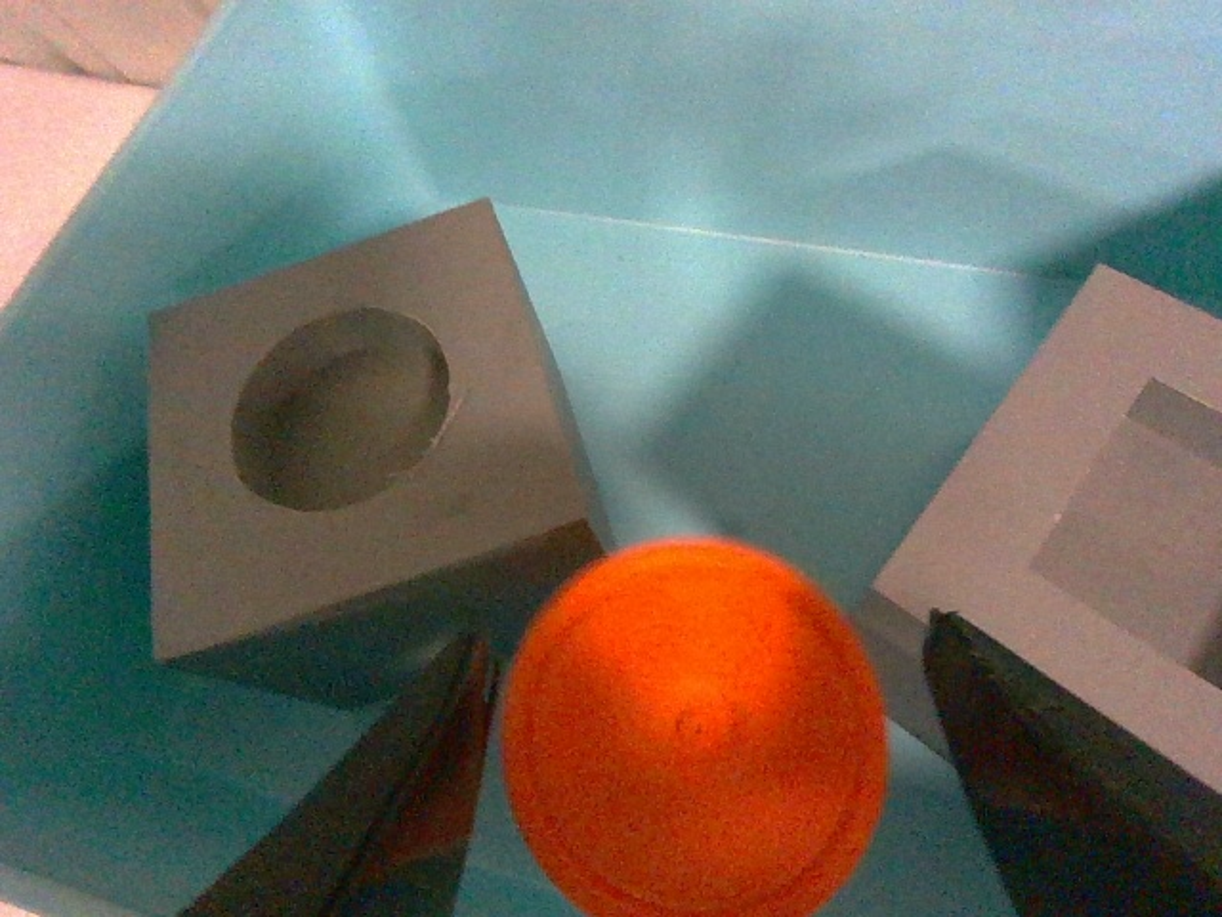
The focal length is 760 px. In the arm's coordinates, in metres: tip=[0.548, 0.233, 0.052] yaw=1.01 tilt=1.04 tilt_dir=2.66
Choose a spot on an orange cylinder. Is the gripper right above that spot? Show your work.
Orange cylinder: at (692, 728)
Going straight down, the gripper lands at: (671, 638)
Offset right in the picture ≈ 0.002 m
Offset up in the picture ≈ -0.011 m
Picture right, in the arm's axes = (cos(yaw), sin(yaw)) = (cos(1.01), sin(1.01)) = (0.532, 0.847)
Picture up, in the arm's axes = (-sin(yaw), cos(yaw)) = (-0.847, 0.532)
Move = offset right * picture right + offset up * picture up = 0.002 * (0.532, 0.847) + (-0.011) * (-0.847, 0.532) = (0.010, -0.004) m
New position = tip + move = (0.548, 0.233) + (0.010, -0.004) = (0.558, 0.229) m
Distance to move = sqrt(0.010^2 + (-0.004)^2) = 0.011 m
Lined up (within 0.02 m)? 0.011 < 0.02, so yes
